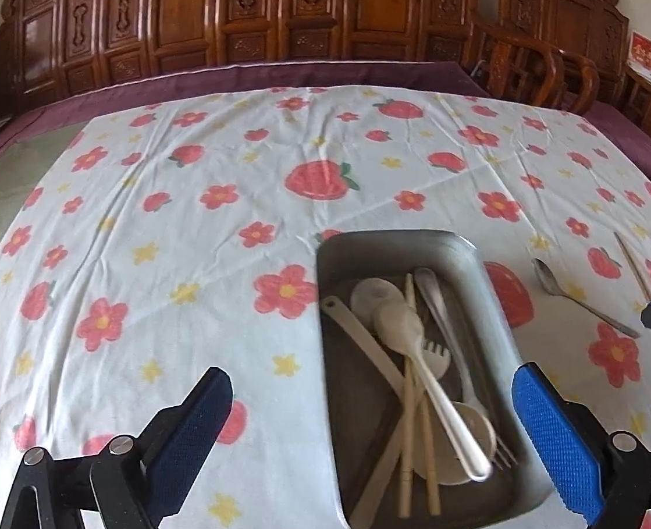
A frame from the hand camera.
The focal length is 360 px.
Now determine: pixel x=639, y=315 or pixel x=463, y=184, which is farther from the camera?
pixel x=463, y=184
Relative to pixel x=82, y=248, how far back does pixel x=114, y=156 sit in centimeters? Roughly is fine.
13
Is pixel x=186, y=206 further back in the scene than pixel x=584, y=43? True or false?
false
